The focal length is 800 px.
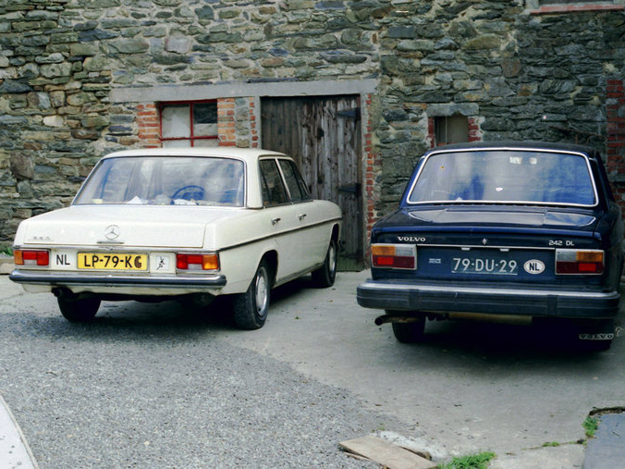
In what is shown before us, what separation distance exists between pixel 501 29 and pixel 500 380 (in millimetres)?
6223

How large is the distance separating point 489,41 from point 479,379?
613cm

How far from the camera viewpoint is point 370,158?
35.2 feet

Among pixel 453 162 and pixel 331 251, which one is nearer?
pixel 453 162

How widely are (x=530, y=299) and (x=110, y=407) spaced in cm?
267

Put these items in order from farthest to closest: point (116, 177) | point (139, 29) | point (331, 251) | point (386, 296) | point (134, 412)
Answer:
point (139, 29), point (331, 251), point (116, 177), point (386, 296), point (134, 412)

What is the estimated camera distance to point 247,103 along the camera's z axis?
11103 mm

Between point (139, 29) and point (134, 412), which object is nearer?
point (134, 412)

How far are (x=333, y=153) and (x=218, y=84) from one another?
1.90m

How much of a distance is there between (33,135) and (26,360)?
6.97 meters

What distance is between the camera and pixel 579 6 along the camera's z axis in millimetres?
10094

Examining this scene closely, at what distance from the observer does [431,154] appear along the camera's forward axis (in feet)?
21.5

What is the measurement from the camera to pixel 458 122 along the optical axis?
1062cm

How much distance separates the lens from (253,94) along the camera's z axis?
436 inches

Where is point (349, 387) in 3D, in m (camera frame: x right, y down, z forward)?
(0.24, 1.01, 5.28)

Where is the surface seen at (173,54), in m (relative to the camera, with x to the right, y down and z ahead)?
(-1.97, -2.55, 11.29)

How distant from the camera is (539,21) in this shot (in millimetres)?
10192

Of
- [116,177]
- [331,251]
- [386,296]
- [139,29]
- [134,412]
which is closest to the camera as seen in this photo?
[134,412]

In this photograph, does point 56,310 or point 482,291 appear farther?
point 56,310

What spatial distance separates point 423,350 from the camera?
6250 millimetres

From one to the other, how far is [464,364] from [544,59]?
5.74 metres

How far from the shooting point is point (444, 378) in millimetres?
5468

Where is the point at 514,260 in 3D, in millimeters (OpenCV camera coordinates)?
(1340, 172, 5273)
